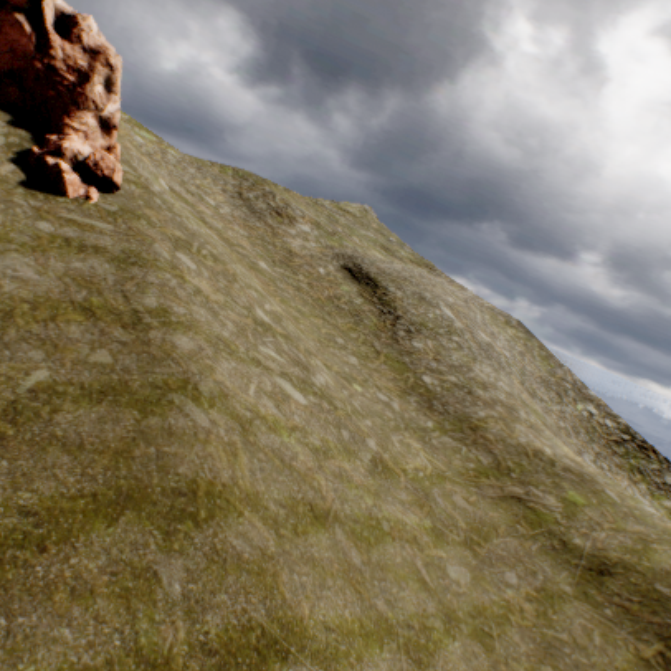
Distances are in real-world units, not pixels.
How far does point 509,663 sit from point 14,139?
79.3ft

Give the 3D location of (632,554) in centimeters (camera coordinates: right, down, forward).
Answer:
(1162, 858, 2153)

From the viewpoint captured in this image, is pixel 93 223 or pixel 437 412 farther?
pixel 437 412

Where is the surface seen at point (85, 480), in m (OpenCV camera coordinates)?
(-5.29, 3.04, 11.03)

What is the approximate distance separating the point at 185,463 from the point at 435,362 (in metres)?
22.4

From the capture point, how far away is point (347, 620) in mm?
12542

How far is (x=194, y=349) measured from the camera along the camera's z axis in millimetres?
16036

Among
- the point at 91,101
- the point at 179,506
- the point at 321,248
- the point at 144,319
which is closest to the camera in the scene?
the point at 179,506

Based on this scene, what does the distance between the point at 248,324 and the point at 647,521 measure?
66.8 ft

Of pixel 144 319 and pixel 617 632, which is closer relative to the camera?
pixel 144 319

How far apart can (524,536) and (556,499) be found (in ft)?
11.6

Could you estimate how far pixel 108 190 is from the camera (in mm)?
20573

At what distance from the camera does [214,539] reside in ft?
37.8

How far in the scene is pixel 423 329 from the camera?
36.6m

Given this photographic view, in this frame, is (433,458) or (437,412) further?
(437,412)

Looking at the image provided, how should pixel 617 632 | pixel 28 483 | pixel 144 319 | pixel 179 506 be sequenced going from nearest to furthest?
1. pixel 28 483
2. pixel 179 506
3. pixel 144 319
4. pixel 617 632

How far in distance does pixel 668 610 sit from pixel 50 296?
2261 centimetres

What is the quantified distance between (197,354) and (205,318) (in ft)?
8.47

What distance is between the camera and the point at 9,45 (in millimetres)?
19928

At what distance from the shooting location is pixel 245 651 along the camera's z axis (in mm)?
10299

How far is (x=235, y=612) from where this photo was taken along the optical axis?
10.7 meters

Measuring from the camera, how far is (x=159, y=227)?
69.0 feet

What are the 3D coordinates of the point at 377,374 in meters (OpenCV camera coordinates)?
(2.27, 2.11, 29.26)
